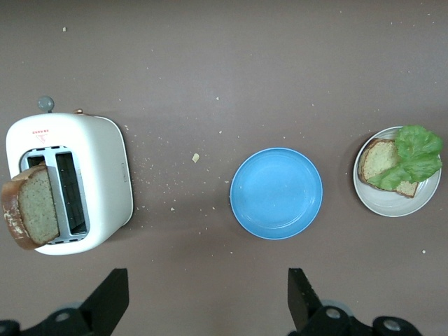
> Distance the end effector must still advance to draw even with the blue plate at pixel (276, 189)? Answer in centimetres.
43.2 cm
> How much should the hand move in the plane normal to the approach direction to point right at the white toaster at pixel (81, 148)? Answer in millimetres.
left 210 mm and up 74 mm
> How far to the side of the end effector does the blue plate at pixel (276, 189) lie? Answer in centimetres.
right 11.9 cm
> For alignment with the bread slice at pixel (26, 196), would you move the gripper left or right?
left
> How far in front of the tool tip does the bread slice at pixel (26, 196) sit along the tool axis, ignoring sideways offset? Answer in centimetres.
19.6 cm
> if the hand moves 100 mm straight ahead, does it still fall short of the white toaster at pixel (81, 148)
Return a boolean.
true
